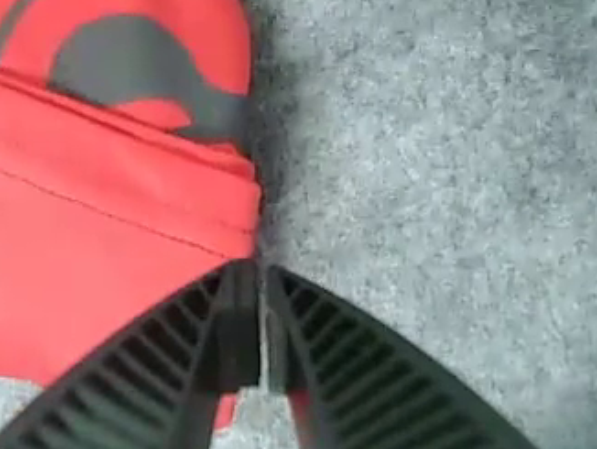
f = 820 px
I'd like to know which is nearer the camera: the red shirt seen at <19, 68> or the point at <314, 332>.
the point at <314, 332>
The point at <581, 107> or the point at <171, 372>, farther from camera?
the point at <581, 107>
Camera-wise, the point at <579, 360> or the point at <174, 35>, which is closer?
the point at <174, 35>
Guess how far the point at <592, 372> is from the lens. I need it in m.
approximately 0.244 metres
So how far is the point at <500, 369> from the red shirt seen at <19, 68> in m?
approximately 0.157 metres
